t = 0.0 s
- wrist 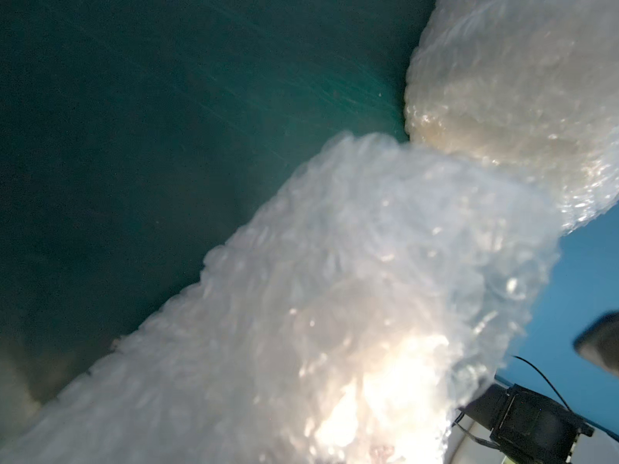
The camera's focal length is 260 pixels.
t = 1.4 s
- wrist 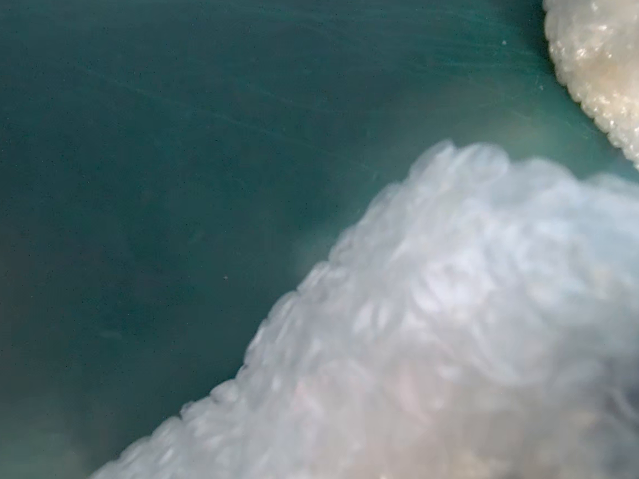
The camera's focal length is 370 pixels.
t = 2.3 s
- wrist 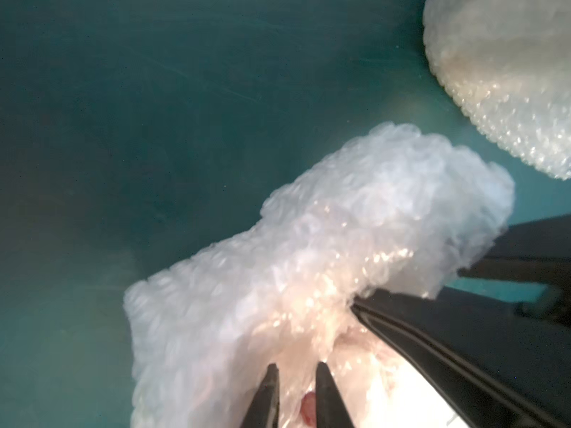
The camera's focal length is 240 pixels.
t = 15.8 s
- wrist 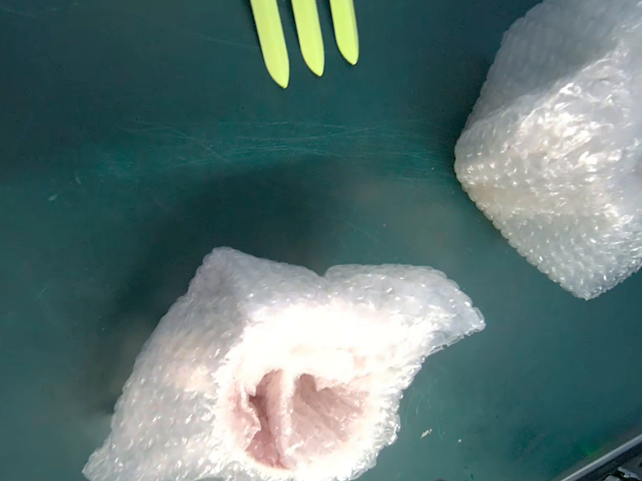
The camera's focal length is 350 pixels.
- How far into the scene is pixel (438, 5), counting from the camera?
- Around 0.281 meters.
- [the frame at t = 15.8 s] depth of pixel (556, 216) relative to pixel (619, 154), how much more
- Around 0.048 meters.
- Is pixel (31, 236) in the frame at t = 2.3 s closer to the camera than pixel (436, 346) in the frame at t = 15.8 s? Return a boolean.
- True
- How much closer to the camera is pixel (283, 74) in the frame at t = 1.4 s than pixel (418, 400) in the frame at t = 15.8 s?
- 0.203 meters.
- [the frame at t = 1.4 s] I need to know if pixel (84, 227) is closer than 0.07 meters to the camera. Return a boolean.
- False
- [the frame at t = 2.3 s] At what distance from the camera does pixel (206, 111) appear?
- Around 0.123 meters.
